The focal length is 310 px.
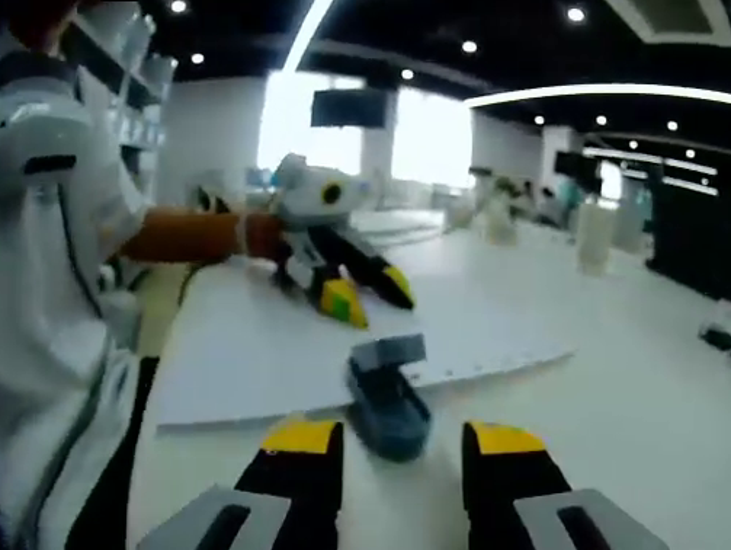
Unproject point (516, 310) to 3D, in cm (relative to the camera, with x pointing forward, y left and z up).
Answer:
(29.4, -15.7, -3.7)

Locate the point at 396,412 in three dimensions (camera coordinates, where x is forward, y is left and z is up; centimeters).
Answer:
(13.0, -1.3, -6.2)

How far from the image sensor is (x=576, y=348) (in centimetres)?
21.4

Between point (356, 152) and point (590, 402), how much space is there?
4.889 metres

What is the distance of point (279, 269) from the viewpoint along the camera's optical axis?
36.1 centimetres

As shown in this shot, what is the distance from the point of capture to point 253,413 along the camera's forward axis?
148 mm

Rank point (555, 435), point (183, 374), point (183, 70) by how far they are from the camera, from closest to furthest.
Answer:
1. point (555, 435)
2. point (183, 374)
3. point (183, 70)

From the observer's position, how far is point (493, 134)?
5202mm

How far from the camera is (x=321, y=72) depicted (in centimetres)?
408.1

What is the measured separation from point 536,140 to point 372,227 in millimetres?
6553

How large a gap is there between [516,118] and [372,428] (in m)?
6.780

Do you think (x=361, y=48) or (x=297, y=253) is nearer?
(x=297, y=253)

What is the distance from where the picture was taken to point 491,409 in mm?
155

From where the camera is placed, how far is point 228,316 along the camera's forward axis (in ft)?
0.840

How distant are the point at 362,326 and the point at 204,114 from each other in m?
4.846

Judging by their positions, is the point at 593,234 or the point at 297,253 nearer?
the point at 297,253

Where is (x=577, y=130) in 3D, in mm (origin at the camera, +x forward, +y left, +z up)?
(4560, -4103, 2947)

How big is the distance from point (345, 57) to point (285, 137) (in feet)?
5.202

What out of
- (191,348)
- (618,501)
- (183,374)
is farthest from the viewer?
(191,348)

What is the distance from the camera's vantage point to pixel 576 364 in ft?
0.628

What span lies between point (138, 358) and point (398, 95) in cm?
525.8

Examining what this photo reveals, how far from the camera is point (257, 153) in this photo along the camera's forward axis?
4.122 m

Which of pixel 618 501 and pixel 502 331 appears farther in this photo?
pixel 502 331
